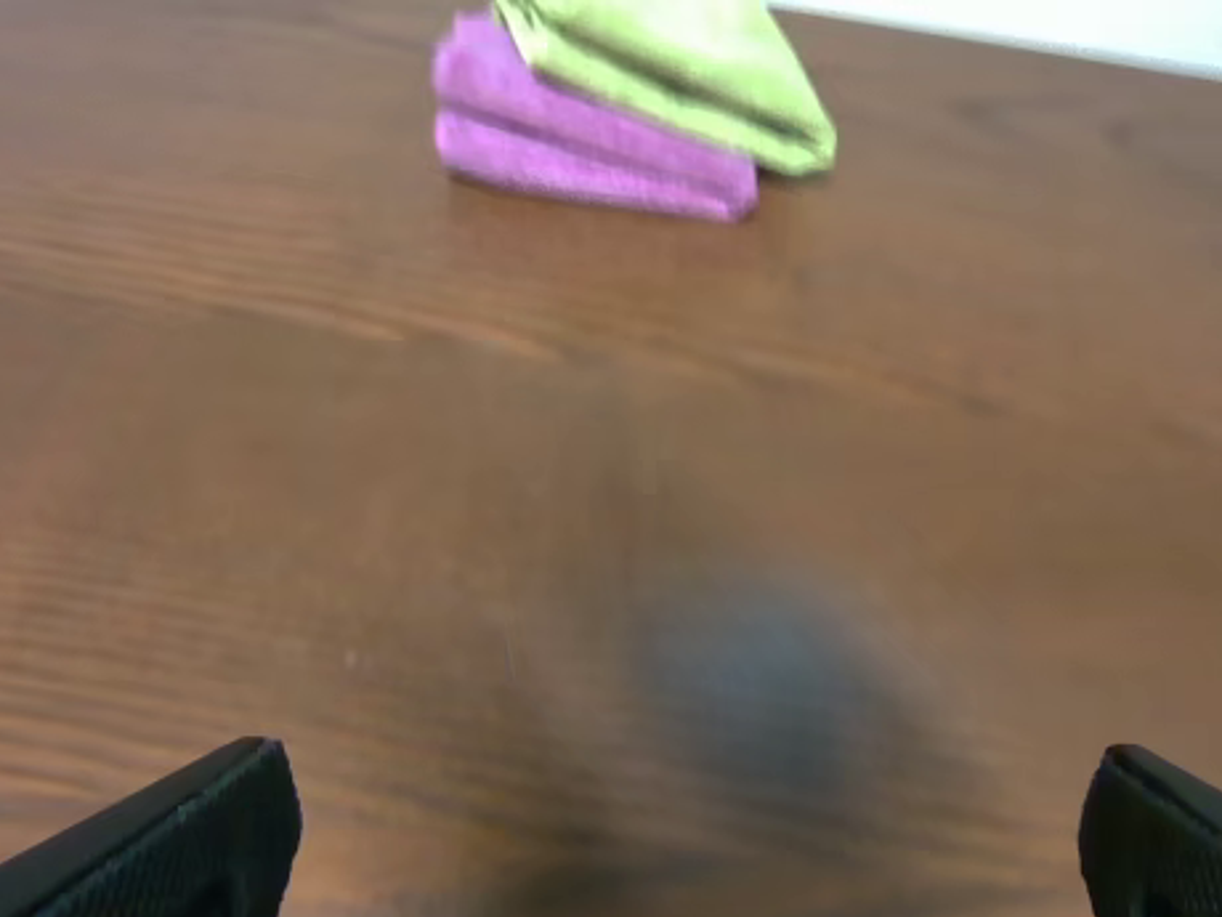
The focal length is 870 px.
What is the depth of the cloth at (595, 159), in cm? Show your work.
Actual size ≈ 13.0 cm
Endpoints: (434, 72), (700, 217)
Apparent size = √((700 - 434)² + (217 - 72)²) = 303 px
Depth = focal length · actual size / apparent size = 870 · 13.0 / 303 = 37.3 cm
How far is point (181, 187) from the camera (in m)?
0.375
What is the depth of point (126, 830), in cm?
7.1
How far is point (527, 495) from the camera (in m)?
0.297
